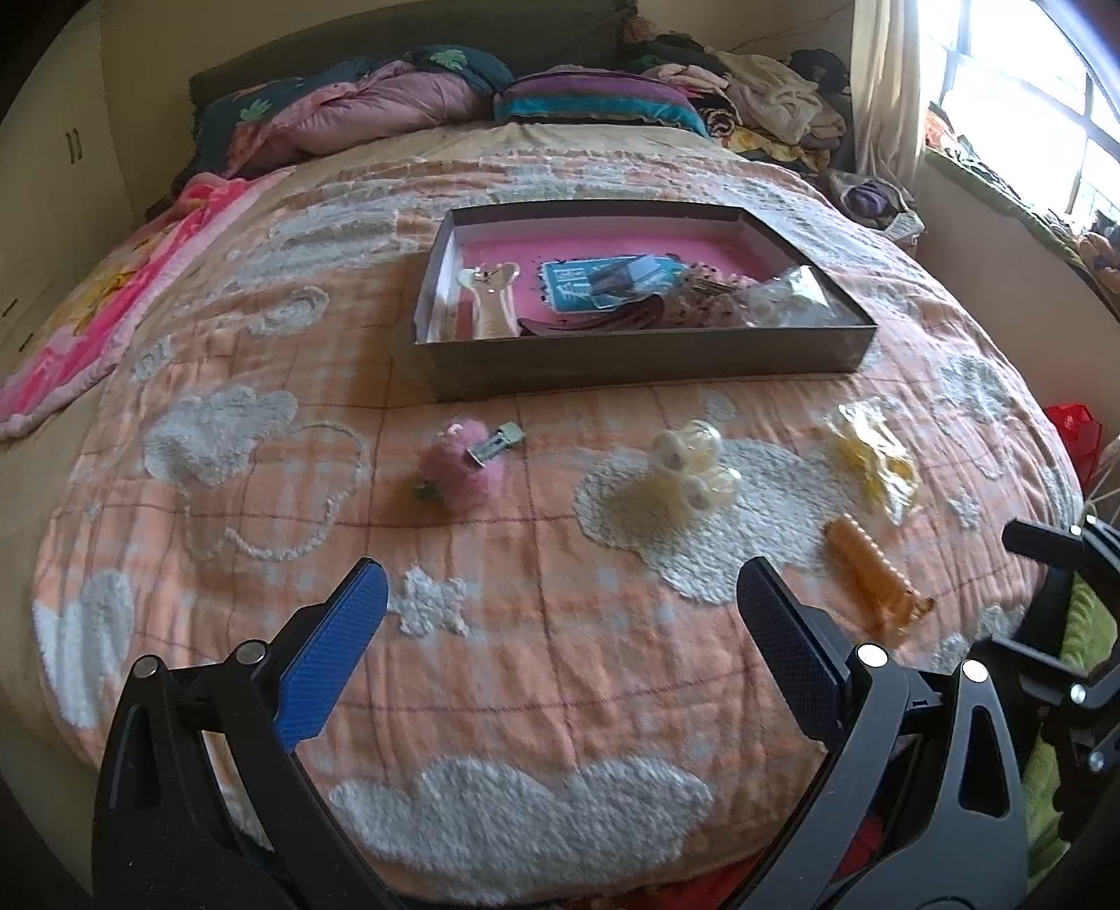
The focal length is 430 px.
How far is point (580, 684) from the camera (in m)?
0.146
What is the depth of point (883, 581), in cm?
15.6
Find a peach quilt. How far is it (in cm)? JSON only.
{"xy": [561, 712], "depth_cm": 14.0}
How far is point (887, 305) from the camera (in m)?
0.330
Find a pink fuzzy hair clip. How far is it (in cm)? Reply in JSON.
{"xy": [460, 465], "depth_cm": 17.1}
